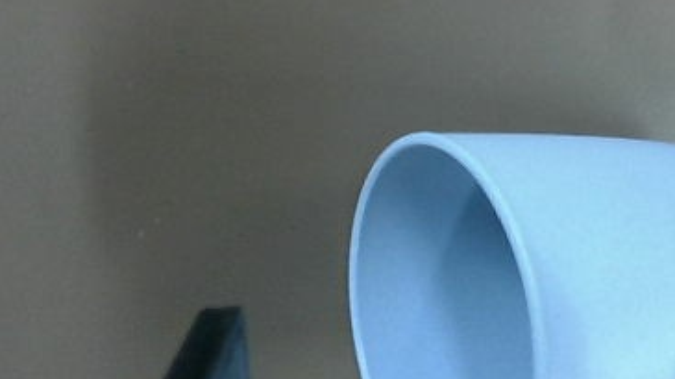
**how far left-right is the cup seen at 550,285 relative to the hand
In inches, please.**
0.4 in to the right

